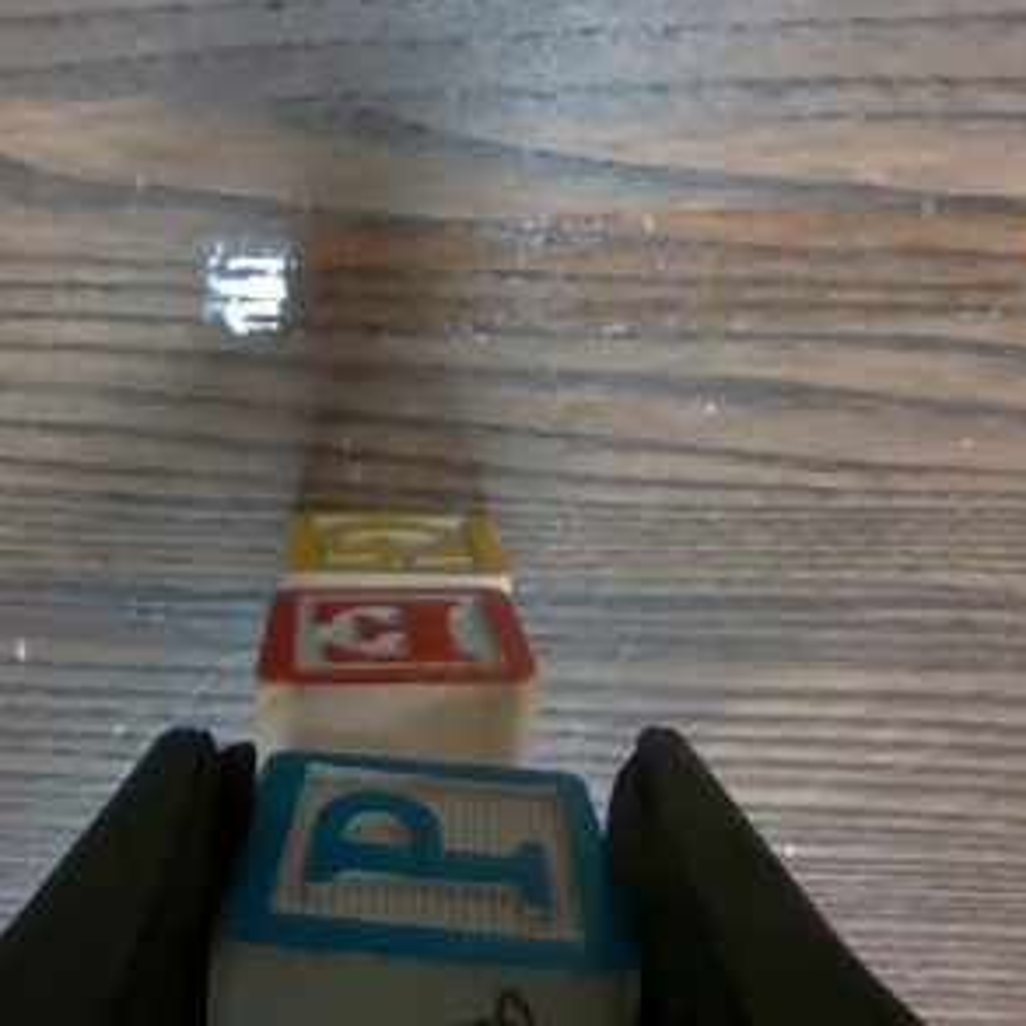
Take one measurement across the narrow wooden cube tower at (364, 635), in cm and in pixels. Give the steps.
Physical size ~ 2.9 cm
Edges: (269, 634), (525, 639)
Size in pixels = sqrt((525 - 269)**2 + (639 - 634)**2) = 256 px
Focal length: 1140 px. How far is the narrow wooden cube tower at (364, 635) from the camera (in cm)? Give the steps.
Distance from the camera = focal length * physical size / size in pixels = 1140 * 2.9 / 256 = 12.9 cm
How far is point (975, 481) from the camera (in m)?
0.18
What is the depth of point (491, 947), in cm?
7.6
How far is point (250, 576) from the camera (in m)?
0.18
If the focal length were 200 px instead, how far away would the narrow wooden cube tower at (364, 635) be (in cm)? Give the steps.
Distance from the camera = focal length * physical size / size in pixels = 200 * 2.9 / 256 = 2.3 cm
